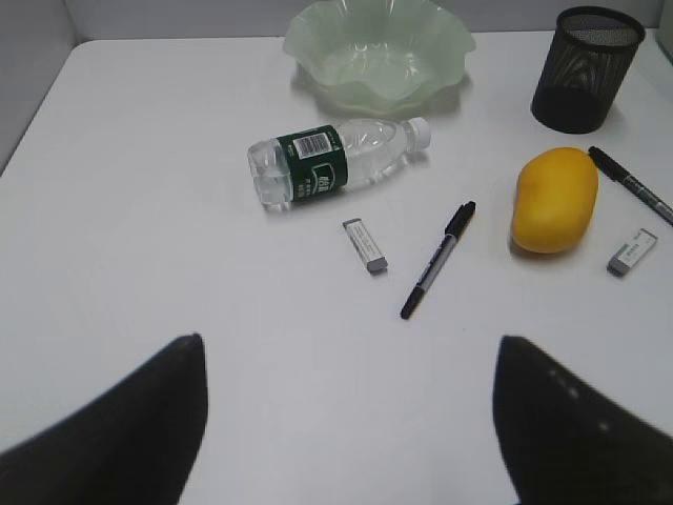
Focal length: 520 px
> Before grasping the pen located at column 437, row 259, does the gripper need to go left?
No.
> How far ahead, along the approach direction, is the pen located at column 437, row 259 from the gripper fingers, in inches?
11.5
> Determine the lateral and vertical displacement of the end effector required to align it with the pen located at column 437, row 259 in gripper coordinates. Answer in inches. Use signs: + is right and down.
[3.1, 4.0]
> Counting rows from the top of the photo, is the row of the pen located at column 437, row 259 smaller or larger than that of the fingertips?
Smaller.
